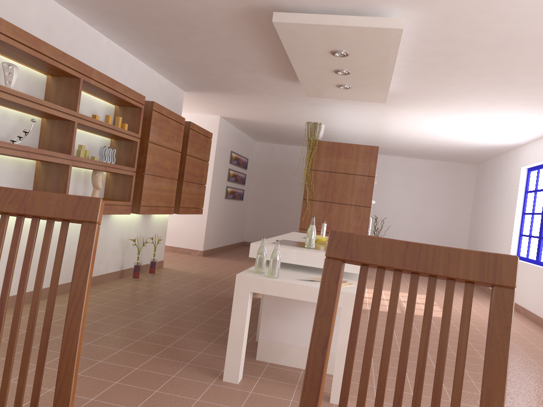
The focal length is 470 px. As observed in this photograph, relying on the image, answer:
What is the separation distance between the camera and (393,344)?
4129 millimetres

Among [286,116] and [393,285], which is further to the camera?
[286,116]

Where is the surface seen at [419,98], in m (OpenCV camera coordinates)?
(1.69, -1.20, 5.37)

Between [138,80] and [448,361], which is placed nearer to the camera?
[448,361]

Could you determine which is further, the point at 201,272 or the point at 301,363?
the point at 201,272

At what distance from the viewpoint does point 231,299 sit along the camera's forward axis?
5100 mm

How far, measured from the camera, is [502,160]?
8457 millimetres

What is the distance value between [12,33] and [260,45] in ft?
6.69

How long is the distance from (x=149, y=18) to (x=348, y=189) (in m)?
3.31

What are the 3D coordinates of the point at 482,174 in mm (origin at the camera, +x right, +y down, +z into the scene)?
(4387, -601, 9787)

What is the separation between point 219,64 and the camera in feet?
16.6

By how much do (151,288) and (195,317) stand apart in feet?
3.86

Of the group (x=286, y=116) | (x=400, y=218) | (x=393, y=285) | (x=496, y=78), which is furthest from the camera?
(x=400, y=218)

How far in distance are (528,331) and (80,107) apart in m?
5.37

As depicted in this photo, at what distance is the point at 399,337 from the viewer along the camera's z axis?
4.38m

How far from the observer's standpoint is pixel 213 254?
29.0ft

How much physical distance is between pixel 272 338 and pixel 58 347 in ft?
4.56

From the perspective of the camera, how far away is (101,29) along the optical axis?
439 cm

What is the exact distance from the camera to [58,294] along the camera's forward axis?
14.2ft

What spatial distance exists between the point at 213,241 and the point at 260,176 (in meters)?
2.85

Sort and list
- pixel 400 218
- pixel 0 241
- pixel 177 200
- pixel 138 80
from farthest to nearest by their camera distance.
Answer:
pixel 400 218
pixel 177 200
pixel 138 80
pixel 0 241

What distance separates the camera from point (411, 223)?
1054 cm

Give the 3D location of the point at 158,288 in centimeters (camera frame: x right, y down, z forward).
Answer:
(-124, 94, 519)
